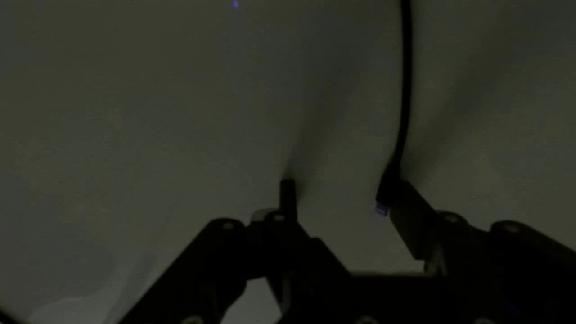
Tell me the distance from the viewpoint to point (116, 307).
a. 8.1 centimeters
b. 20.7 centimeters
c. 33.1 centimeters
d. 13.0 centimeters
b
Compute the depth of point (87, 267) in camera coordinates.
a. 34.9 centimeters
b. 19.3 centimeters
b
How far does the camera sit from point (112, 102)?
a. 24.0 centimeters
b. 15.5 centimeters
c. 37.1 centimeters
b
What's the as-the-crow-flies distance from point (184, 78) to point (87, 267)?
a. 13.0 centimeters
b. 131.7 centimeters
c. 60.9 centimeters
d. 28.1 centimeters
a
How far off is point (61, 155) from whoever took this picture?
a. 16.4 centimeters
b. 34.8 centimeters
a
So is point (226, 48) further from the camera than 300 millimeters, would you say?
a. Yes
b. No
b
